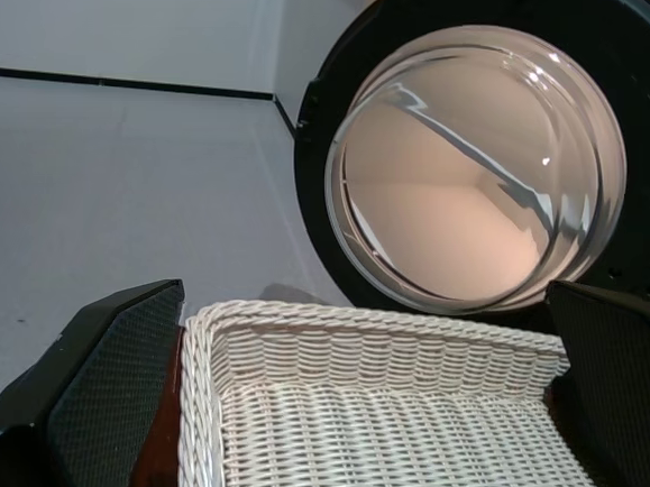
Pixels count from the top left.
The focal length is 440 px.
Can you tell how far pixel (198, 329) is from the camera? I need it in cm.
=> 26.7
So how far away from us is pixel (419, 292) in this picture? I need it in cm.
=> 49.2
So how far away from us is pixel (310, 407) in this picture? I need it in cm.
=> 31.7
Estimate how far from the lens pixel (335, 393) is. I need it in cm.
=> 33.5
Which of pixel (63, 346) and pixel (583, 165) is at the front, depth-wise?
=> pixel (63, 346)
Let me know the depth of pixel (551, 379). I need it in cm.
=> 40.5
